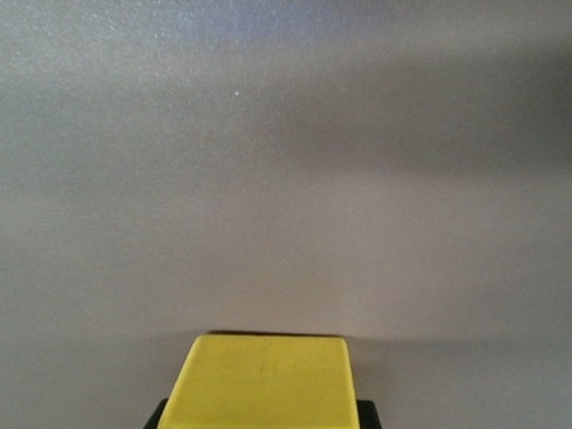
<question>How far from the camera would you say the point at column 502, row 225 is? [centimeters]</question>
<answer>14.6 cm.</answer>
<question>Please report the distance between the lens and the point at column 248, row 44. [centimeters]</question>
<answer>14.0 cm.</answer>
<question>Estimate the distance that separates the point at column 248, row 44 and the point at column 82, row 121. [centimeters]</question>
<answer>5.4 cm.</answer>
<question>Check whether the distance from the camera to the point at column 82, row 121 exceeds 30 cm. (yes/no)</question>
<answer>No.</answer>
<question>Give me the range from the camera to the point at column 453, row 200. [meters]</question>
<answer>0.145 m.</answer>
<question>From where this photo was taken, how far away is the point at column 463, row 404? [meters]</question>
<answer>0.165 m.</answer>
